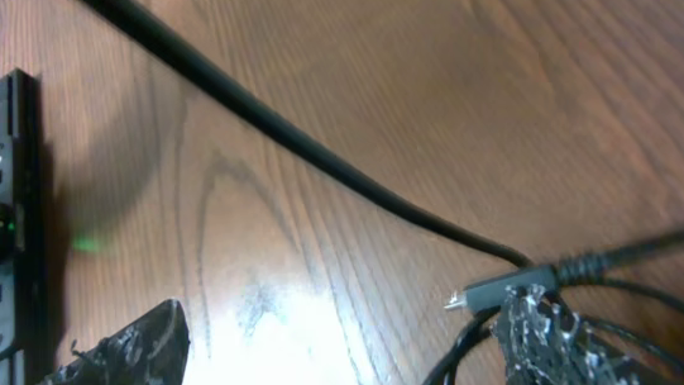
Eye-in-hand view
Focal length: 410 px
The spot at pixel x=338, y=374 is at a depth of 9.0 inches.
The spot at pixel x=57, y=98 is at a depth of 16.1 inches.
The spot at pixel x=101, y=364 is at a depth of 2.6 inches.
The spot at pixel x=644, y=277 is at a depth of 8.0 inches.
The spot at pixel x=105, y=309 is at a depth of 11.6 inches.
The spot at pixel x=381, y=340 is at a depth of 9.0 inches.
